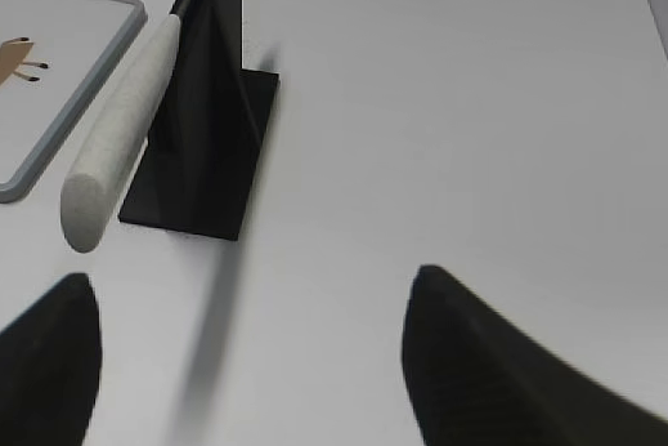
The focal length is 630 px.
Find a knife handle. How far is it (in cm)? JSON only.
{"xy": [113, 117], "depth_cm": 25.2}
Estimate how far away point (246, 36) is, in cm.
52.5
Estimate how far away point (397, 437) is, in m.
0.325
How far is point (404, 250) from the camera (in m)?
0.396
